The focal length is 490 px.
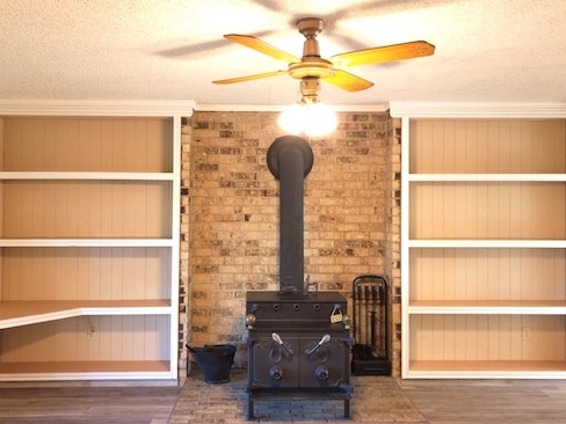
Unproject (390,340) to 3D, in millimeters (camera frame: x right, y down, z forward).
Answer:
(917, 1098, 4266)

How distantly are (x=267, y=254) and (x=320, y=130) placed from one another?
218 centimetres

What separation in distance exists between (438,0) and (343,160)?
2.38 m

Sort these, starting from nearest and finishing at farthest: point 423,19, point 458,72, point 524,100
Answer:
point 423,19
point 458,72
point 524,100

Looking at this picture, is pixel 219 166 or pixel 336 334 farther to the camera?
pixel 219 166

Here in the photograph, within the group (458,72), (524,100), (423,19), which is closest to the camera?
(423,19)

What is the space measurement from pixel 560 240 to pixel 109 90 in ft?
13.1

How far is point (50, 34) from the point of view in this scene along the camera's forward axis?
2380 mm

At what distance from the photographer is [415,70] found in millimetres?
3094

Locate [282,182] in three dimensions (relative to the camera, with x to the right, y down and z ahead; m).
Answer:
(-0.01, -0.25, 4.16)

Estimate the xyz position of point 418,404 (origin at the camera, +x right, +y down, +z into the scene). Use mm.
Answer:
(994, 1423, 3687)

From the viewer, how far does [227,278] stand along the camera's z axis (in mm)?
4334

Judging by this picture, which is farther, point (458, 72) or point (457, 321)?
point (457, 321)

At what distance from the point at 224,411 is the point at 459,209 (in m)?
2.65

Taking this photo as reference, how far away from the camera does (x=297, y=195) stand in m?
4.14

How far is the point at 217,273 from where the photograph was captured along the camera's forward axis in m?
4.33

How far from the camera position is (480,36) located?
2.46 m

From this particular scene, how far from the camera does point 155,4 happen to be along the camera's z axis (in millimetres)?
2024

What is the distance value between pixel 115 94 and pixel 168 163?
0.83 meters

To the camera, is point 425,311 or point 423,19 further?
point 425,311

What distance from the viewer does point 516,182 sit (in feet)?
14.6

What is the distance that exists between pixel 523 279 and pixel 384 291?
4.20 ft

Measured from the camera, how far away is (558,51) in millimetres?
2708
